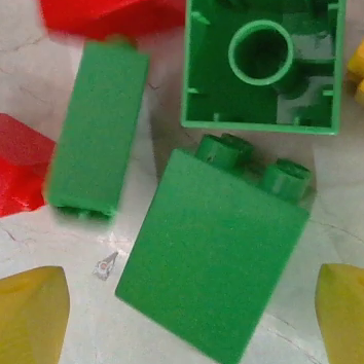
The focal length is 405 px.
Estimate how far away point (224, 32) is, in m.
0.097
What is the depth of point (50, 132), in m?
0.138
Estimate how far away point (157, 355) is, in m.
0.125
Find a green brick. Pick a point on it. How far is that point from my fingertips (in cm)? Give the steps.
Where the fingertips would meet: pixel (190, 286), depth ≈ 9.3 cm
Green brick: pixel (209, 273), depth ≈ 8.5 cm
Ahead = object depth − fingertip depth = 8.5 − 9.3 = -0.8 cm
Right of the fingertips ≈ 0.4 cm
Down from the fingertips ≈ -0.6 cm
Total distance = √(ahead² + right² + down²) = √((-0.8)² + 0.4² + (-0.6)²) = 1.1 cm
